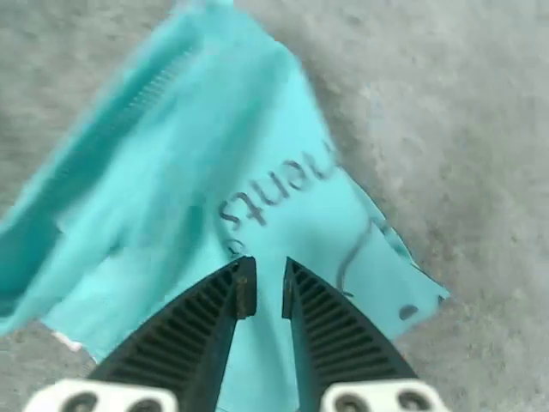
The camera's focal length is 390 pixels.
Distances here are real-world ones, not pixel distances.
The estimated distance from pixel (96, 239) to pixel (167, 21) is 9.2 cm.
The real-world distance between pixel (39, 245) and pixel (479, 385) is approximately 23.7 cm.
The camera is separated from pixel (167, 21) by 15.9 cm.
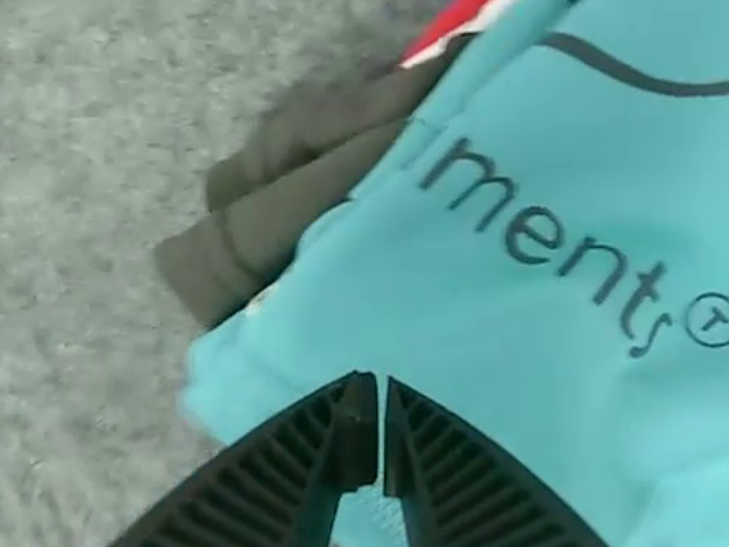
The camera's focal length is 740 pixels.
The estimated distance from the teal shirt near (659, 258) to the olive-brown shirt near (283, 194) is 8.2 cm.
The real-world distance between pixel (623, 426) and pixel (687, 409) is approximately 1.4 cm.
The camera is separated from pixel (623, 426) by 15.5 cm.
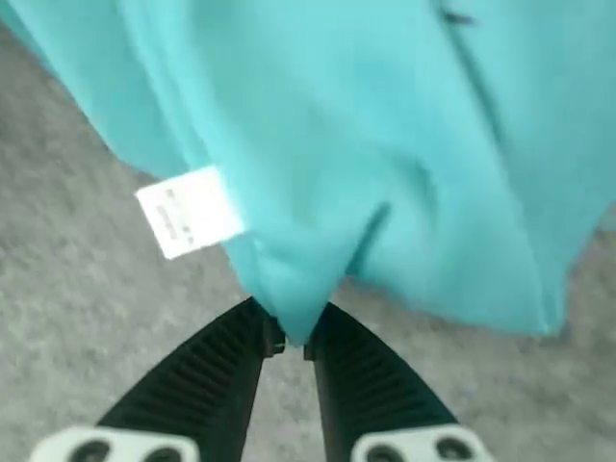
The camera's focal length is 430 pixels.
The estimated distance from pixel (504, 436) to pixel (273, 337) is 11.4 cm.
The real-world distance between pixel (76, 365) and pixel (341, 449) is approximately 12.7 cm.
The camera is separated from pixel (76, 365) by 16.3 cm.
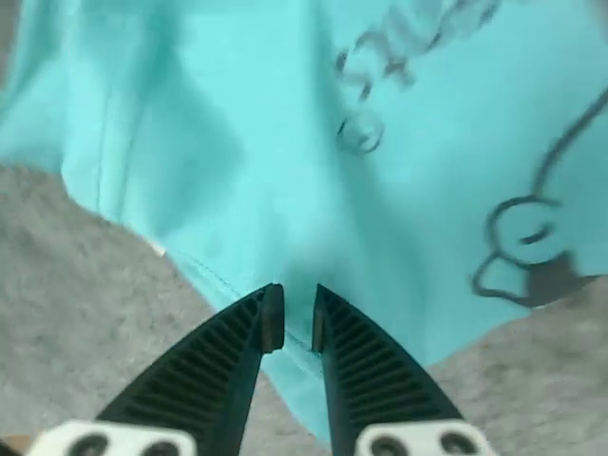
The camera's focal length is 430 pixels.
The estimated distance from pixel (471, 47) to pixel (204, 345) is 10.9 cm.
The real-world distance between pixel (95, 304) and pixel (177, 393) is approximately 11.2 cm.
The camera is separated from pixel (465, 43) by 12.3 cm.
